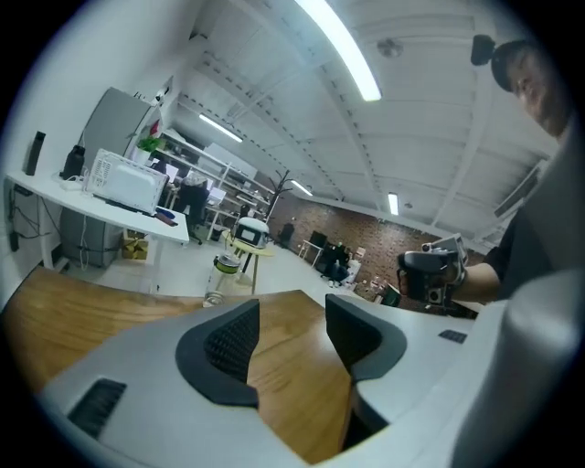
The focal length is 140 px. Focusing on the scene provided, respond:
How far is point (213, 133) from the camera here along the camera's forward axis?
3260 millimetres

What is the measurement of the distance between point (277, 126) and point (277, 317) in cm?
328.2

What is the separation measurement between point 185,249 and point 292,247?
403.2cm

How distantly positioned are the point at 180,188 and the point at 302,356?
8.853ft

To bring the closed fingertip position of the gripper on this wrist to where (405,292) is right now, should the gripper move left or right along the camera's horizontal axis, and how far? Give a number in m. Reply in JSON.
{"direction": "right", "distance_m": 0.203}

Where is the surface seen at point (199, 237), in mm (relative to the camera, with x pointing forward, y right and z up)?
(2630, -2007, -95)

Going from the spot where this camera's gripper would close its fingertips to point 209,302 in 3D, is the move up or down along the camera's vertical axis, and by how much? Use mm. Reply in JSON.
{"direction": "down", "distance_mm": 145}

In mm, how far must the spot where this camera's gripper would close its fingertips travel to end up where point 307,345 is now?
382

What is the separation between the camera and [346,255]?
4015 millimetres

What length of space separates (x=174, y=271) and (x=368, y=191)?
4676 millimetres

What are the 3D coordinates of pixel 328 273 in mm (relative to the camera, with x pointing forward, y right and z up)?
(4007, 1067, -1243)

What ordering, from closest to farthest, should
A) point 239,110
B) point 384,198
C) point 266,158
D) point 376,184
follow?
point 239,110 < point 376,184 < point 384,198 < point 266,158

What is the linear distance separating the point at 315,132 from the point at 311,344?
3.116 meters

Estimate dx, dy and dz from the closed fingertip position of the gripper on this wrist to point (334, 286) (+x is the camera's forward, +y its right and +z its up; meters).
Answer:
(3.441, 1.107, -1.422)

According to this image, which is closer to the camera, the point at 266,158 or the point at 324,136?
the point at 324,136

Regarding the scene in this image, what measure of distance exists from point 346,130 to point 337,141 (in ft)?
2.139

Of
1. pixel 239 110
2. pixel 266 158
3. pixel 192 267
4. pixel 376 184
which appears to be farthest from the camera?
pixel 266 158

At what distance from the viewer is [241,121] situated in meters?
2.715

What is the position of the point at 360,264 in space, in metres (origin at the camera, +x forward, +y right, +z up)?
(4.052, 2.126, -1.010)

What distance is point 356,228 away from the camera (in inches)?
175.64

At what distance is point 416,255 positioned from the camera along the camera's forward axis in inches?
7.06

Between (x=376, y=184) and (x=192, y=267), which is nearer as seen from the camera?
(x=192, y=267)

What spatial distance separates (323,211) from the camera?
5.283 m

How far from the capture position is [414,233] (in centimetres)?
338.4

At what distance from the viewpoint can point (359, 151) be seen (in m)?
2.110

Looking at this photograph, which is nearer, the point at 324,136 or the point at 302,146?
the point at 324,136

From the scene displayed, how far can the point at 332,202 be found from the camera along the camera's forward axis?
5.128 metres
